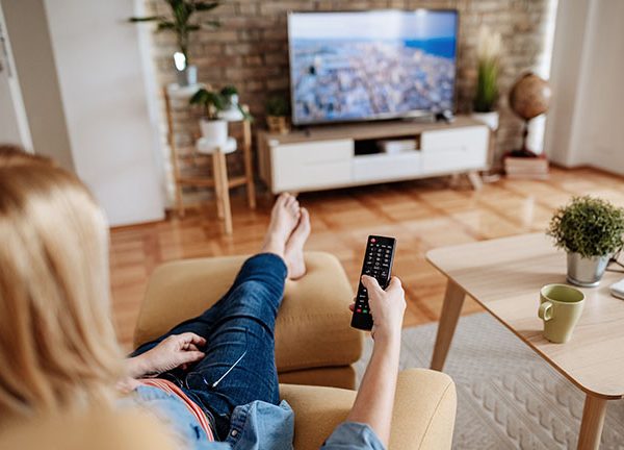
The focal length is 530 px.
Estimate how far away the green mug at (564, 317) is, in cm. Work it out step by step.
Opposite edges: (561, 283), (561, 343)
Physical size ≈ 12.4 cm
Apparent size = 343 - 283 = 60 px
Depth = focal length · physical size / apparent size = 530 · 12.4 / 60 = 109.5 cm
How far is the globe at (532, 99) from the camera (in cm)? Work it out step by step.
Opposite edges: (529, 71), (529, 120)
Physical size ≈ 32.9 cm
Apparent size = 120 - 71 = 49 px
Depth = focal length · physical size / apparent size = 530 · 32.9 / 49 = 355.9 cm
